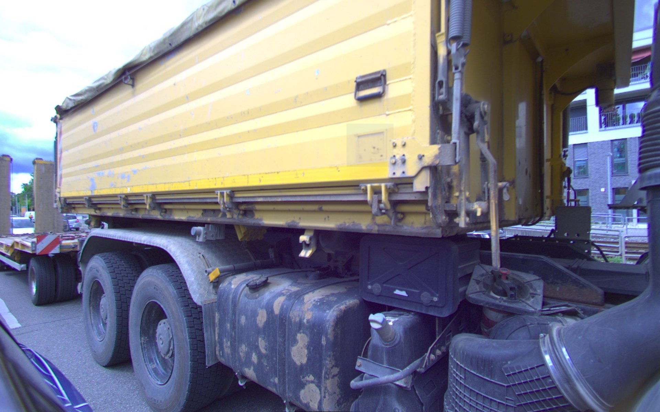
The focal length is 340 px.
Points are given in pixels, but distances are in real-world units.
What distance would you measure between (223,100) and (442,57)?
98 cm

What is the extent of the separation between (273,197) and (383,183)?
53cm

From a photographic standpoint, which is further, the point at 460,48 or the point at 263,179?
the point at 263,179

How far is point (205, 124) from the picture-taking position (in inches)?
65.6

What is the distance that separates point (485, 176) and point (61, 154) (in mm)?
4679

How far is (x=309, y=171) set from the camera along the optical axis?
1.79 meters

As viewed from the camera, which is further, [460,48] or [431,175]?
[431,175]

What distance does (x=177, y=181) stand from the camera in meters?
2.10

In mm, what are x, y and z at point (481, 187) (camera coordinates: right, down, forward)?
(467, -48, 1022)

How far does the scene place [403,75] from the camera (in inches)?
47.3

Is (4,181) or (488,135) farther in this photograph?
(4,181)

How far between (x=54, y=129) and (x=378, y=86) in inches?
180

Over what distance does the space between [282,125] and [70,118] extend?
3.35m

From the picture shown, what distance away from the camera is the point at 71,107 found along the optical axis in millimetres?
3776

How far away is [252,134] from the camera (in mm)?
1895

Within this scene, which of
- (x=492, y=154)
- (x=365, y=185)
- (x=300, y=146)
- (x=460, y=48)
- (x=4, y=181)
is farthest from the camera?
(x=4, y=181)

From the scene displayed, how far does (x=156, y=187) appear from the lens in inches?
96.6

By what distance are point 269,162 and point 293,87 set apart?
0.50 meters

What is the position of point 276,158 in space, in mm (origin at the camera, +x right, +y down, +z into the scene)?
(-266, -247, 1876)

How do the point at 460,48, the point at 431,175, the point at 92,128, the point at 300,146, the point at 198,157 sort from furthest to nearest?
1. the point at 92,128
2. the point at 198,157
3. the point at 300,146
4. the point at 431,175
5. the point at 460,48

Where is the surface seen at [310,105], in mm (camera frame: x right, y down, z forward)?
(-73, -510, 1804)

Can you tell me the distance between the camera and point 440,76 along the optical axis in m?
1.10

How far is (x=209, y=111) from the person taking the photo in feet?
5.28
